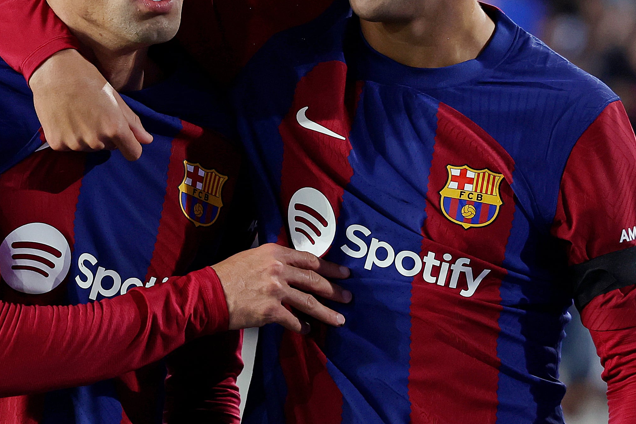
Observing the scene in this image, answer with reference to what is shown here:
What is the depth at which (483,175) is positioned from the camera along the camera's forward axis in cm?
548

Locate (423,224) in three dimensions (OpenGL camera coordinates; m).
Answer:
(0.19, -0.02, -5.48)

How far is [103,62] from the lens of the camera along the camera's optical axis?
18.5 feet

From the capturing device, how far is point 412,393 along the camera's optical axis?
5.42m

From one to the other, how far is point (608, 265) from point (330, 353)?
547 millimetres

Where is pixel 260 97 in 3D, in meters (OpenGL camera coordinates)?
(-0.11, 0.21, -5.76)

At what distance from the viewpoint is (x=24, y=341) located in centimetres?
494

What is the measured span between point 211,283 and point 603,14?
14829 mm

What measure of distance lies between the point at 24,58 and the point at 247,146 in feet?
1.86

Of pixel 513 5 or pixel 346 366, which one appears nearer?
pixel 346 366

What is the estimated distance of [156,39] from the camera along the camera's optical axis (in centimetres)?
549

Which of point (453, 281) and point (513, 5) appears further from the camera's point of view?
point (513, 5)

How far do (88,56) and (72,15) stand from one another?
0.09 m

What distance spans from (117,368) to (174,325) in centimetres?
12

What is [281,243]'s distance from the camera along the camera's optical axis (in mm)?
5624

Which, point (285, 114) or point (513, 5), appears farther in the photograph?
point (513, 5)

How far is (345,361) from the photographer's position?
5.49 metres

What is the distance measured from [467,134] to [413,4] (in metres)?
0.26

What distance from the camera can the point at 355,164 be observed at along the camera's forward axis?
5.59m

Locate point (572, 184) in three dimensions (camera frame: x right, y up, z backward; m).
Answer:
(0.44, 0.05, -5.38)

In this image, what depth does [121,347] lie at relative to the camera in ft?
16.4
